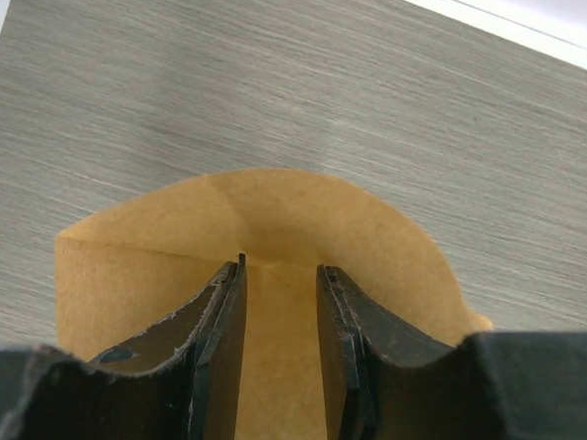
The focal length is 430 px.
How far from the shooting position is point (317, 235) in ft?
0.51

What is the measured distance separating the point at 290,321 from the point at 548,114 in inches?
12.96

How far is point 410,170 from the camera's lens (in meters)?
0.36

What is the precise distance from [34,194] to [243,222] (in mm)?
251

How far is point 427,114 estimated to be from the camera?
0.36 metres

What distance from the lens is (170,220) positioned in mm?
157

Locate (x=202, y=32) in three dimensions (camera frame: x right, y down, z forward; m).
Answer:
(-0.072, -0.147, 0.336)

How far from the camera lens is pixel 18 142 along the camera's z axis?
32.5 cm

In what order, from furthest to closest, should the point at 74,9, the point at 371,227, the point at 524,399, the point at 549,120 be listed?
the point at 549,120, the point at 74,9, the point at 371,227, the point at 524,399

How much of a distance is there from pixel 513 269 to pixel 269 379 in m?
0.29

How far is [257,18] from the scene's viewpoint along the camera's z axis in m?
0.34

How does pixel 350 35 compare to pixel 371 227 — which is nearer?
pixel 371 227

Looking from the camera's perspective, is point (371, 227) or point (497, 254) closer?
point (371, 227)

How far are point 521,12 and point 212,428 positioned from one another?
0.40 metres

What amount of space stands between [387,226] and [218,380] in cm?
9.2

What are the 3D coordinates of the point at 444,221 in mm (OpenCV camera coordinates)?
(127, 2, 361)

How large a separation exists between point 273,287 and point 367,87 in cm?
24.4

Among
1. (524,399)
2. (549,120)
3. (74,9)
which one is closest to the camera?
(524,399)

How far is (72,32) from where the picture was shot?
1.069ft

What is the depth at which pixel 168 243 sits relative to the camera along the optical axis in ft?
0.52

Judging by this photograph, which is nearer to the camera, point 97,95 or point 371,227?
point 371,227

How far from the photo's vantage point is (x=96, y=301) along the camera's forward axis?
0.16 meters

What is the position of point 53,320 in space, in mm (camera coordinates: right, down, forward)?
(-188, 79, 333)
